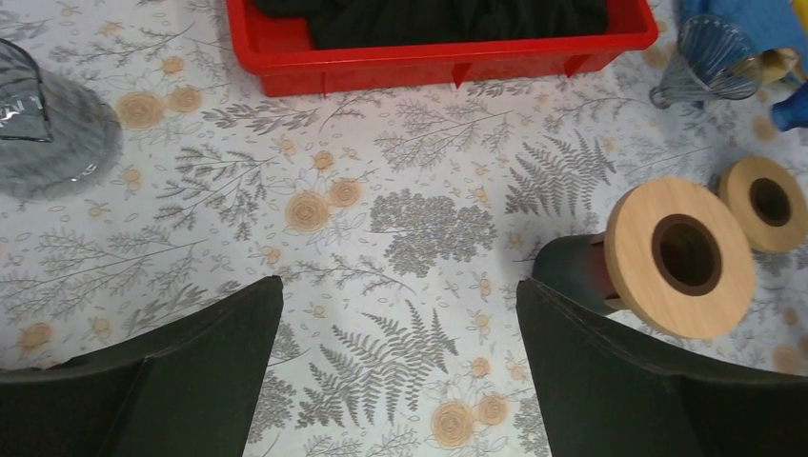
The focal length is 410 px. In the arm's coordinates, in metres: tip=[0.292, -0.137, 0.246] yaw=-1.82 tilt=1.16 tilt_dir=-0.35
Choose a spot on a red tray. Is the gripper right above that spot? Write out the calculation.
Red tray: at (295, 70)
Going straight down, the gripper lands at: (345, 323)
Gap right in the picture ≈ -0.056 m
Gap up in the picture ≈ 0.204 m
Picture right, in the arm's axes = (cos(yaw), sin(yaw)) = (cos(-1.82), sin(-1.82)) = (-0.247, -0.969)
Picture up, in the arm's axes = (-sin(yaw), cos(yaw)) = (0.969, -0.247)
Move = gap right * picture right + gap up * picture up = -0.056 * (-0.247, -0.969) + 0.204 * (0.969, -0.247) = (0.212, 0.004) m
Target = tip + move = (0.292, -0.137) + (0.212, 0.004) = (0.504, -0.133) m
Distance to move = sqrt(0.212^2 + 0.004^2) = 0.212 m
Lined up (within 0.02 m)? 0.212 >= 0.02, so no
